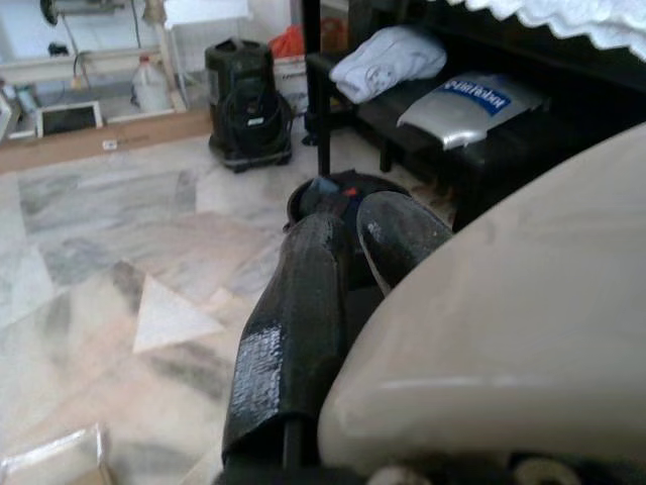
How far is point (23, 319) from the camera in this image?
1.028 meters

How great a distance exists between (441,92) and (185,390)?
0.826 m

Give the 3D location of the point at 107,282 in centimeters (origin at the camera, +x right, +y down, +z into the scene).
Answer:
(-59.3, 12.1, 112.4)

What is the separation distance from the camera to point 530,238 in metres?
0.073

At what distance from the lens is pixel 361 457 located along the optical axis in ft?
0.240

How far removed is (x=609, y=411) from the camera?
0.191 feet

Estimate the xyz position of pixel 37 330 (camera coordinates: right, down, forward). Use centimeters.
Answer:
(-70.0, 22.7, 100.3)

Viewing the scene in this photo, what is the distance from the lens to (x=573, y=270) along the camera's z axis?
66mm

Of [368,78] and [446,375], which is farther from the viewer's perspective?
[368,78]

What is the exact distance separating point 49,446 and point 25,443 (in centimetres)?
5.0

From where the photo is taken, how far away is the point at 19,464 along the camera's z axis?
0.774m

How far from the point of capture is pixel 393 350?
0.078 meters

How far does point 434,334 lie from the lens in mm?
75

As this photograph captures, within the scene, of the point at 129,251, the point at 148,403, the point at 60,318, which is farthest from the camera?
the point at 129,251

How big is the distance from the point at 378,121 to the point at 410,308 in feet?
2.966

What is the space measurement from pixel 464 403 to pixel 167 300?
3.633ft

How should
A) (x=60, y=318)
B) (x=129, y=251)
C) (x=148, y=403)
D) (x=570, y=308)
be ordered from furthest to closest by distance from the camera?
(x=129, y=251)
(x=60, y=318)
(x=148, y=403)
(x=570, y=308)

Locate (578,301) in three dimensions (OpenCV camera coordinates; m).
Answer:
(0.040, 0.010, 0.064)

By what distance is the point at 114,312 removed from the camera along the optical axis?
104.4cm

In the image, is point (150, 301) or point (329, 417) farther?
point (150, 301)

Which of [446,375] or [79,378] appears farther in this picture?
[79,378]

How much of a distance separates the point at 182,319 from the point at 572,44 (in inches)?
38.25
